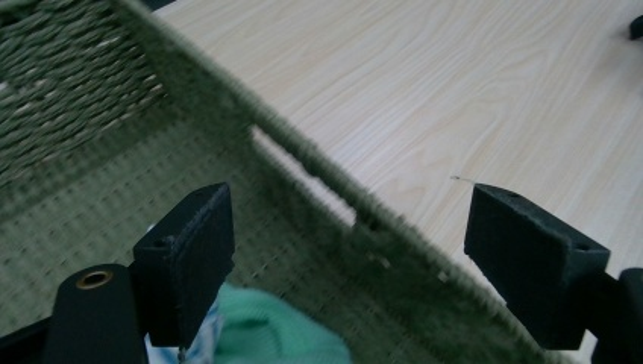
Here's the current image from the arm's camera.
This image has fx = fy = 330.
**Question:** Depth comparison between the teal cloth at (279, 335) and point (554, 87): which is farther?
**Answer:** point (554, 87)

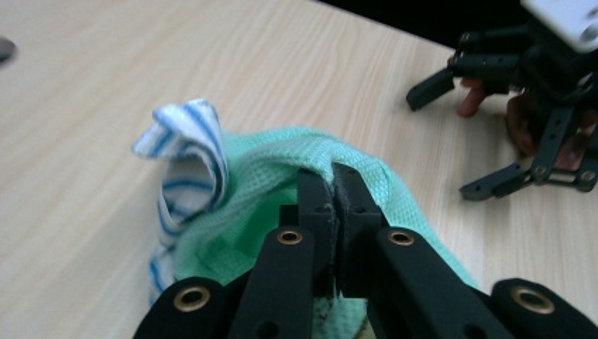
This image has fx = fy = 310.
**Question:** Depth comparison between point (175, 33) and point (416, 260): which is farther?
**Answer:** point (175, 33)

